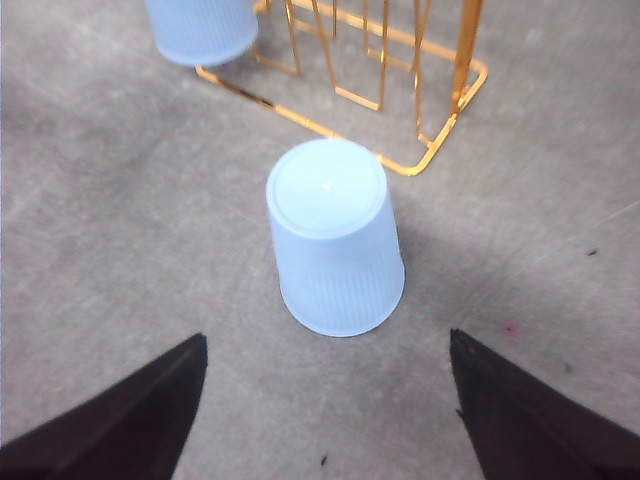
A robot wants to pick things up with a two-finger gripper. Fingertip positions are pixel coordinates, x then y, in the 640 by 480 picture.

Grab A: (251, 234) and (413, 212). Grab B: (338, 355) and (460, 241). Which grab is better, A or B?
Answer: A

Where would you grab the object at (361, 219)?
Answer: [[255, 247], [411, 218]]

